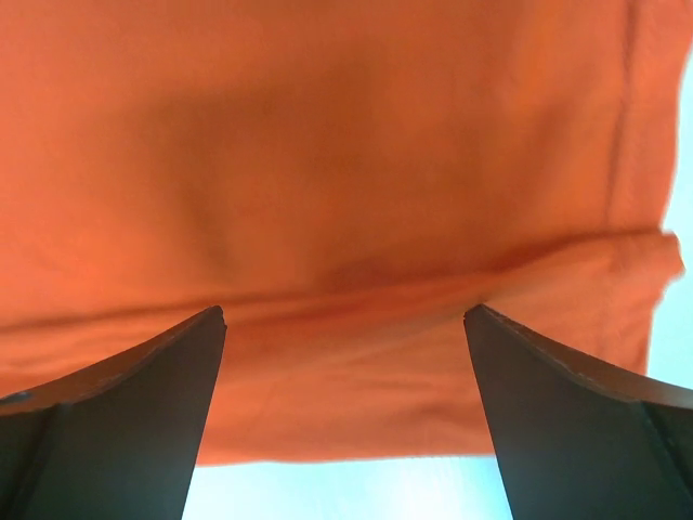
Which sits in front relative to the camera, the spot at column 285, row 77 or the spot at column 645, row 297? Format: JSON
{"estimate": "spot at column 285, row 77"}
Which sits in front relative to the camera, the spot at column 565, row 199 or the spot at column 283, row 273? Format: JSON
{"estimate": "spot at column 565, row 199"}
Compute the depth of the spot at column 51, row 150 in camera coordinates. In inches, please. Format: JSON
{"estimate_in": 5.7}
